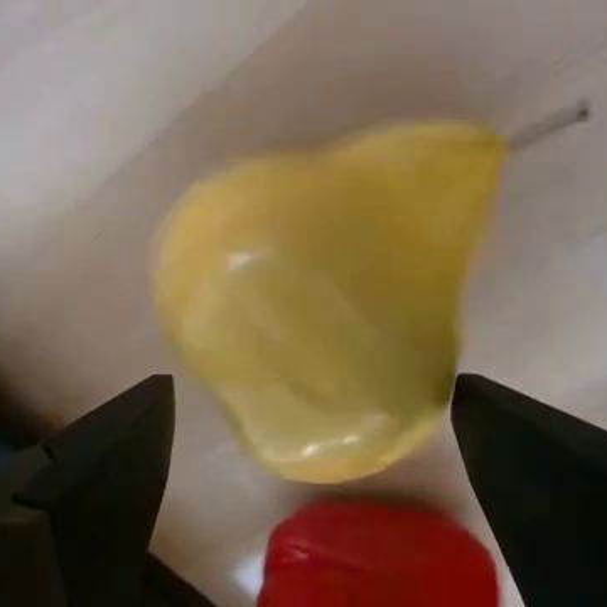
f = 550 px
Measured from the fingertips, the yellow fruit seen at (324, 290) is 1 inch away.
